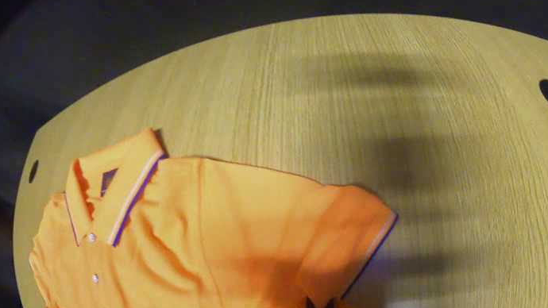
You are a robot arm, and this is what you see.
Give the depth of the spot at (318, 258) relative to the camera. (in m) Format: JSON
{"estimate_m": 0.135}
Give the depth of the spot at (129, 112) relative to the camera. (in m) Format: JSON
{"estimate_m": 0.277}
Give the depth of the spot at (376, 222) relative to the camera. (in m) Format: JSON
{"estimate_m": 0.137}
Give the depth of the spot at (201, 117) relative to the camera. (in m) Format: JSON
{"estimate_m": 0.227}
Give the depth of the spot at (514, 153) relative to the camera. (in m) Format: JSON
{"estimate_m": 0.123}
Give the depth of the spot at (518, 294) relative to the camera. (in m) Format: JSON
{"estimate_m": 0.078}
